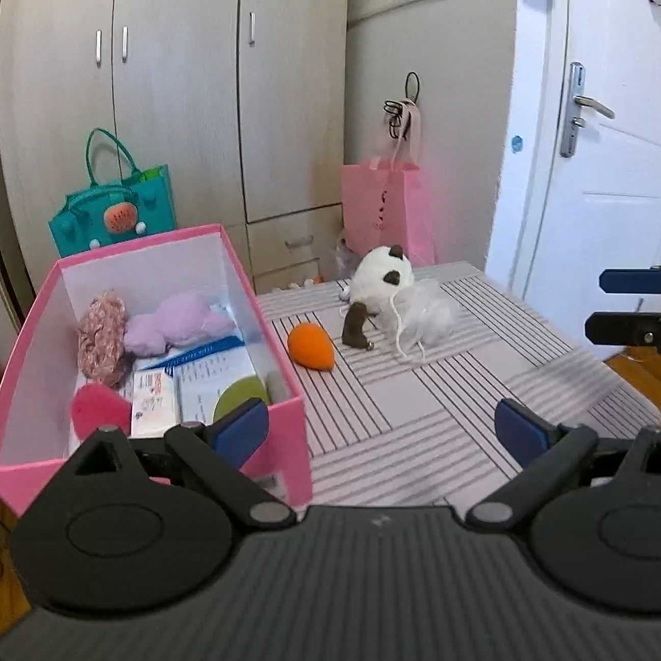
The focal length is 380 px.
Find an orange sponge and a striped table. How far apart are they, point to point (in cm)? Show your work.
Orange sponge: at (311, 346), depth: about 35.1 cm
Striped table: at (426, 407), depth: about 33.3 cm
Offset across the image: about 11.8 cm
Depth offset = 35.1 - 33.3 = 1.8 cm
Distance = sqrt(offset across the image^2 + depth offset^2) = sqrt(11.8^2 + 1.8^2) = 11.9 cm
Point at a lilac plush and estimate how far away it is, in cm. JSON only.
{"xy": [172, 321], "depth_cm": 33.1}
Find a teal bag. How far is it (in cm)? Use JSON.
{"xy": [116, 219], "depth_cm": 65.8}
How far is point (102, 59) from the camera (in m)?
0.590
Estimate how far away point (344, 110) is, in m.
1.132
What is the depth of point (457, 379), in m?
0.367
